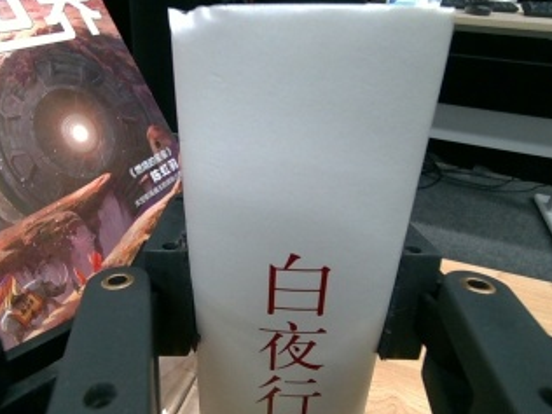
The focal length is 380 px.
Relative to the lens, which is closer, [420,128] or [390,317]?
[420,128]

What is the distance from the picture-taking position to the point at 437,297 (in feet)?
0.26

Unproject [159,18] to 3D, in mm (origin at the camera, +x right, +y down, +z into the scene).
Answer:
(-377, -612, 1198)

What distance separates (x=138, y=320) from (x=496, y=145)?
5.979 ft

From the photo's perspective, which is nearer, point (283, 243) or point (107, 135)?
point (283, 243)

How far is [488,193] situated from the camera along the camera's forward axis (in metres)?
1.79

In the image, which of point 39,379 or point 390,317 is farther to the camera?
point 390,317

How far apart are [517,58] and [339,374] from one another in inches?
71.35

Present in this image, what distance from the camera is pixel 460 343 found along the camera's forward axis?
64mm

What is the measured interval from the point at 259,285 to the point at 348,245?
1.7cm

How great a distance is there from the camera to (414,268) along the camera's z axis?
0.258ft

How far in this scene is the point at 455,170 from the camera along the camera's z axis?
76.79 inches

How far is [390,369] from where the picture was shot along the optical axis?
0.887 feet

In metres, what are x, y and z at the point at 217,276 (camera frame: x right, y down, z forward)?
(-0.011, 0.013, 0.070)

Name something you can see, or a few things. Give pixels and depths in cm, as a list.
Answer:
- white book (311, 200): 6.1 cm

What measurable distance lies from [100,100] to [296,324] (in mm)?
195

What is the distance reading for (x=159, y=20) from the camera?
1.20 m

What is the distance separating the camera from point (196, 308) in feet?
0.26
